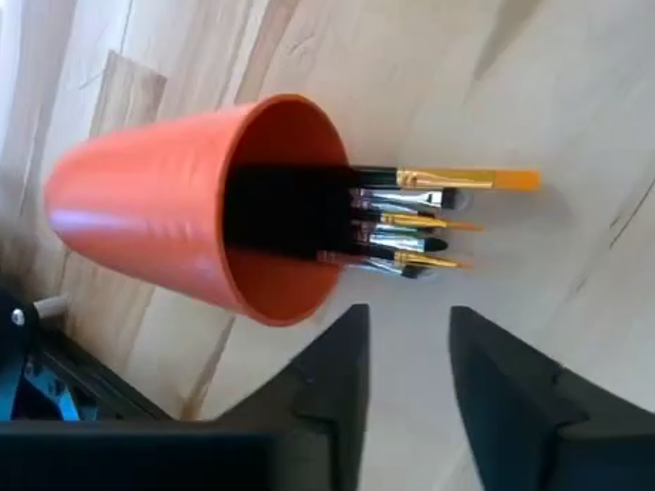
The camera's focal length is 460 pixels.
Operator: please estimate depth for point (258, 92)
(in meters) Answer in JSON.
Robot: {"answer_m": 0.227}
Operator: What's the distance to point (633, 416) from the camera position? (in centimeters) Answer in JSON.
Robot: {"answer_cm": 5.7}
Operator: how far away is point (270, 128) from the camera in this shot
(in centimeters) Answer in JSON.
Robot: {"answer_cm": 19.6}
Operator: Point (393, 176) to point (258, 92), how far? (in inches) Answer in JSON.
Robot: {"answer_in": 3.3}
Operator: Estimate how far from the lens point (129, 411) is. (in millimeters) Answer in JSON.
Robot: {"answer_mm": 276}
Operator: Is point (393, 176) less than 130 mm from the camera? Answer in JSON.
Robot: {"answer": false}
